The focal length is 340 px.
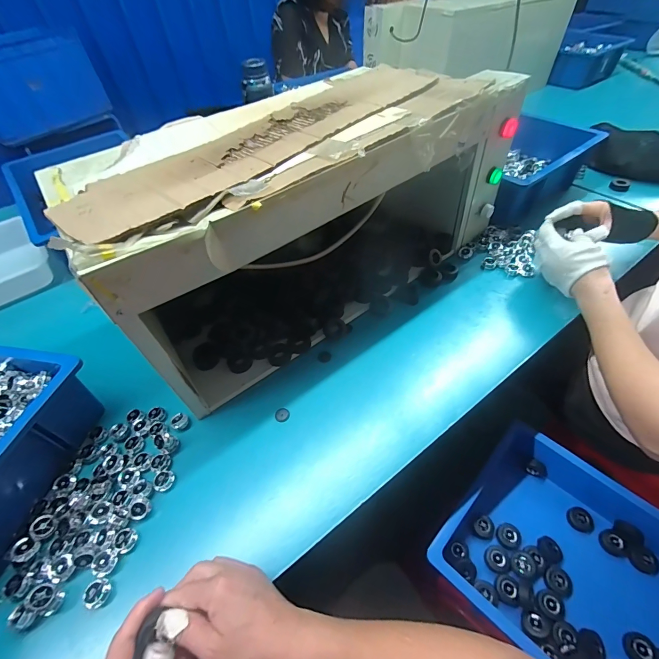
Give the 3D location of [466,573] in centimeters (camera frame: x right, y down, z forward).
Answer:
(22.6, 40.3, 55.9)

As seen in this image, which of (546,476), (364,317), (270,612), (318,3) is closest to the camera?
(270,612)

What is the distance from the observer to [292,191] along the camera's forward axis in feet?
1.268

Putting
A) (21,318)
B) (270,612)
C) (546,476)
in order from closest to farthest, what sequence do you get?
(270,612), (546,476), (21,318)

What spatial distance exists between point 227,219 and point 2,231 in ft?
3.004

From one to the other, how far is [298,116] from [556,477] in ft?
2.642

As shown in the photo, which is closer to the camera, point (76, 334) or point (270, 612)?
point (270, 612)

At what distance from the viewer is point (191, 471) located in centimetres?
47.0

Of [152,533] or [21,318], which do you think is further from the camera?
[21,318]

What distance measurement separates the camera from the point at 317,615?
0.308 metres

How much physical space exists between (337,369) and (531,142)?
0.885 meters

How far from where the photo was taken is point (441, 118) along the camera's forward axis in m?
0.477

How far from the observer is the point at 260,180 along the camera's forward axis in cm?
39.9

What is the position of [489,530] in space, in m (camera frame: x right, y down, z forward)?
(0.288, 0.362, 0.608)

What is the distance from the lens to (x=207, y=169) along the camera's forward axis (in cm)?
42.5

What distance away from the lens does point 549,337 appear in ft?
1.846

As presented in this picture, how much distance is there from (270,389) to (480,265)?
1.602 ft

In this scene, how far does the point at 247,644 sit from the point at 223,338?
0.399 meters

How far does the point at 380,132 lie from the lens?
44.9 centimetres

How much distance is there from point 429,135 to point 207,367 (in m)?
0.482

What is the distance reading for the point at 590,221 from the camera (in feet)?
2.009

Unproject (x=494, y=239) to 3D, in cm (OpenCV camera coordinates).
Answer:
(35.5, -19.2, 72.6)
